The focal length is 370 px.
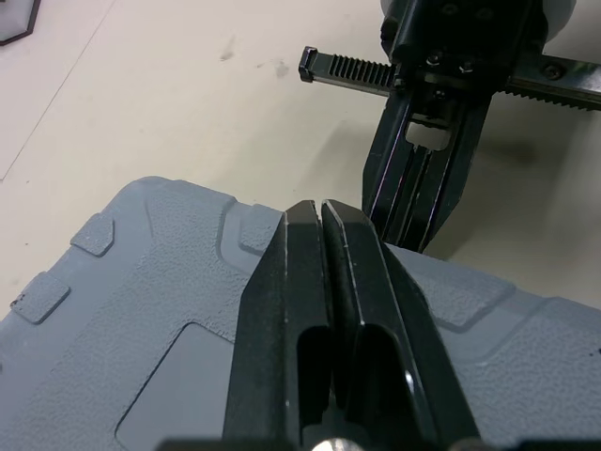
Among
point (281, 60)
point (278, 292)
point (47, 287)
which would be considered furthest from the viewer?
point (281, 60)

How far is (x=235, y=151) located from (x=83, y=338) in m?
0.119

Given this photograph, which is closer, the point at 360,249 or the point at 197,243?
the point at 360,249

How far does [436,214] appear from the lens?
11.5cm

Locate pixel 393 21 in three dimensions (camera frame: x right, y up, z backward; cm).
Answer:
(3.0, 6.6, -11.8)

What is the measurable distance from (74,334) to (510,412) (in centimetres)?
11.1

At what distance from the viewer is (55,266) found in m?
0.119

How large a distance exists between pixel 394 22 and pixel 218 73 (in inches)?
6.31

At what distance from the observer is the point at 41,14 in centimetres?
45.6

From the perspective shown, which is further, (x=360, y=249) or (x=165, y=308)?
(x=165, y=308)

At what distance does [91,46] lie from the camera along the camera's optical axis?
353 millimetres

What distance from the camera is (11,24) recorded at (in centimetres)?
38.9

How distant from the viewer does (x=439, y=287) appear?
0.292 ft

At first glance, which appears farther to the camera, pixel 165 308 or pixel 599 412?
pixel 165 308

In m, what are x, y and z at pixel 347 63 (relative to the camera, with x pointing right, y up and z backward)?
(0.020, 0.069, -0.154)

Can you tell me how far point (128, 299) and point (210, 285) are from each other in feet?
0.085

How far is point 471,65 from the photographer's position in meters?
0.110

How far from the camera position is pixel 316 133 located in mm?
181

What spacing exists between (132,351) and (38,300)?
0.042m

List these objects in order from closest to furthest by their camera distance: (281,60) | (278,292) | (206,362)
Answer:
(278,292), (206,362), (281,60)

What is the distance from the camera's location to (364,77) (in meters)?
0.150

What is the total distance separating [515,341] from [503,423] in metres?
0.017

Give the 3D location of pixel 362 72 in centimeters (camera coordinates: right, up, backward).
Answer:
(2.5, 6.3, -15.1)
